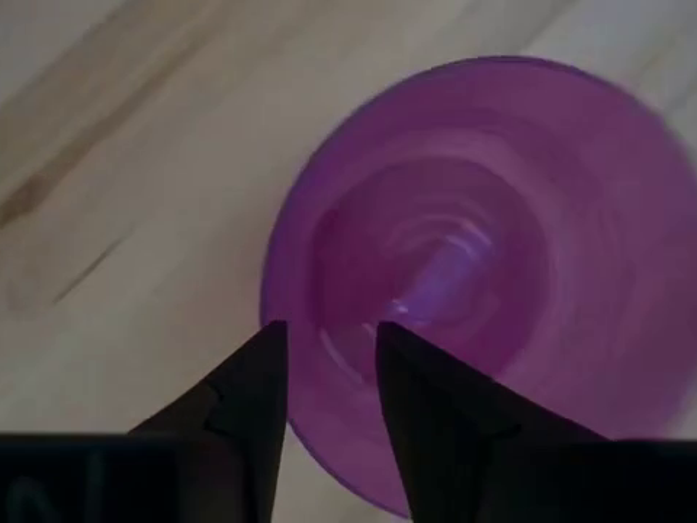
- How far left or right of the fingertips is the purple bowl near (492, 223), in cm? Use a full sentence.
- For the fingers to line up with the purple bowl near (492, 223), the hand should shift 5.4 centimetres right.
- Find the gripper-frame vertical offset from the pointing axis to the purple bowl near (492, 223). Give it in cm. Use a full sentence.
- Looking through the wrist camera, the vertical separation between the gripper's forward line and the purple bowl near (492, 223) is 1.6 centimetres up.
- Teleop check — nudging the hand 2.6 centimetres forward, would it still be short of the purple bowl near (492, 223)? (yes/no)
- yes
